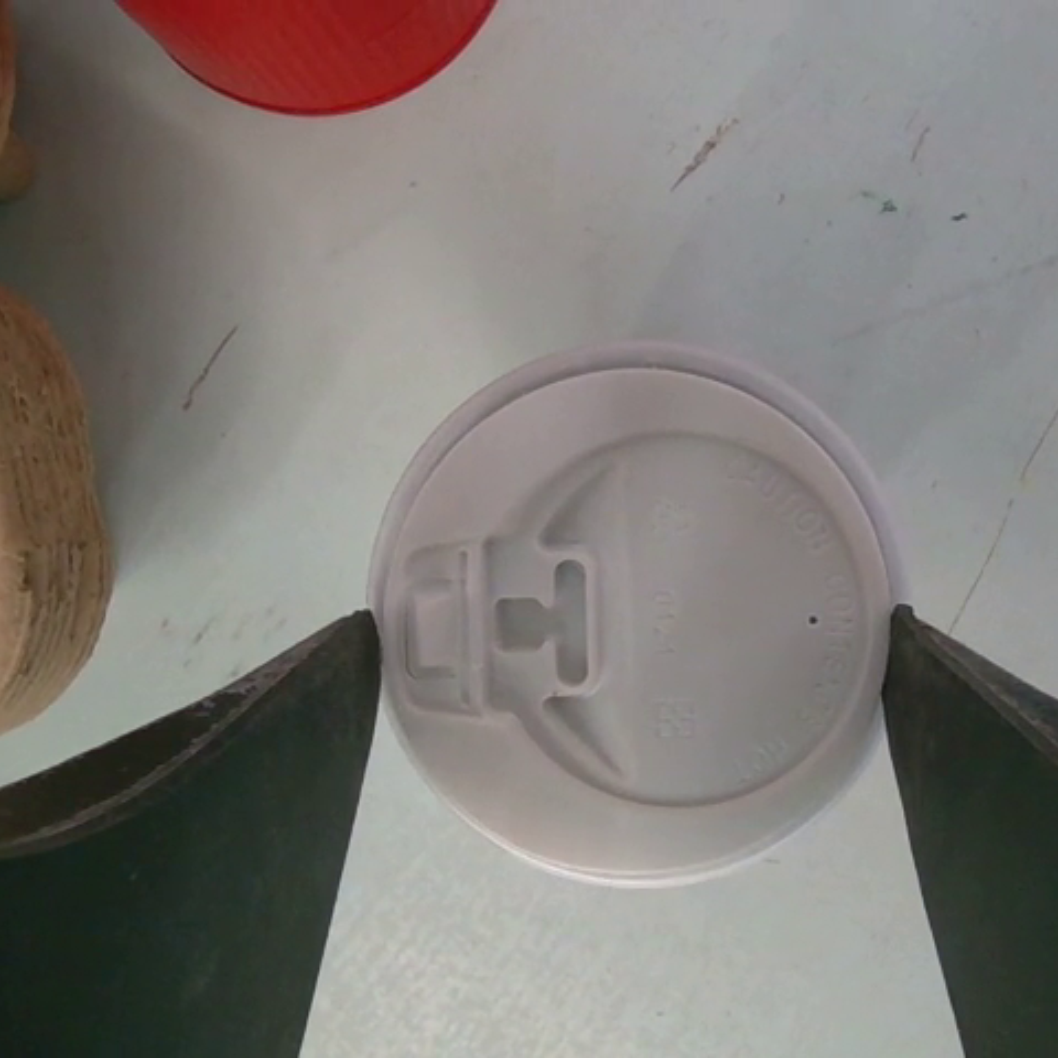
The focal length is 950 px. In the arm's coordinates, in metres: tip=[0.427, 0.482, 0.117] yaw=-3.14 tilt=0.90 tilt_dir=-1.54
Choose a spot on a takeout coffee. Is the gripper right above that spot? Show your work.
Takeout coffee: pixel (640, 578)
Going straight down, the gripper lands at: (628, 637)
Gap right in the image ≈ 0.002 m
Gap up in the image ≈ 0.009 m
Image right, in the arm's axes = (cos(yaw), sin(yaw)) = (cos(-3.14), sin(-3.14)) = (-1.000, -0.002)
Image up, in the arm's axes = (-sin(yaw), cos(yaw)) = (0.002, -1.000)
Move = gap right × image right + gap up × image up = 0.002 × (-1.000, -0.002) + 0.009 × (0.002, -1.000) = (-0.002, -0.009) m
New position = tip + move = (0.427, 0.482) + (-0.002, -0.009) = (0.425, 0.473) m
Distance to move = √((-0.002)² + (-0.009)²) = 0.009 m
Lined up (within 0.02 m)? 0.009 < 0.02, so yes
